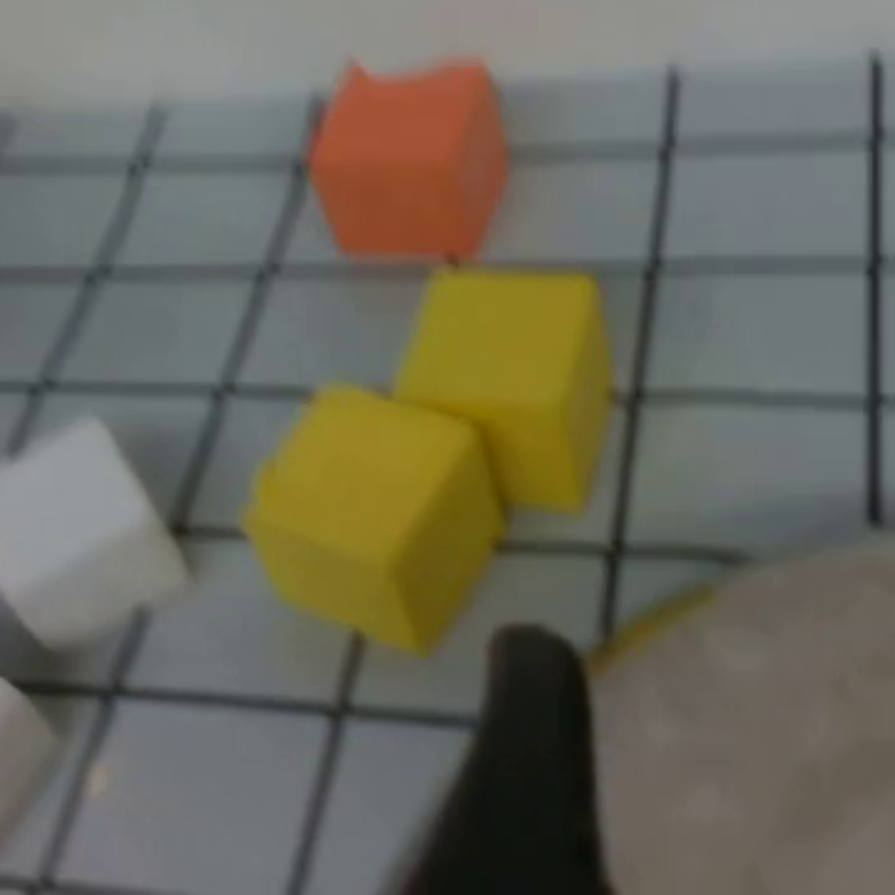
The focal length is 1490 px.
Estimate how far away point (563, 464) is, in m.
0.30
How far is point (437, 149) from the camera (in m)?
0.35
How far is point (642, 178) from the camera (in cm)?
38.0
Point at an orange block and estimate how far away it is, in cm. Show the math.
Location: (410, 149)
Endpoints: (409, 75), (409, 255)
Apparent size = 255 − 75 = 180 px
True size ≈ 4.5 cm
Distance = focal length × true size ÷ apparent size = 1490 × 4.5 ÷ 180 = 37.2 cm
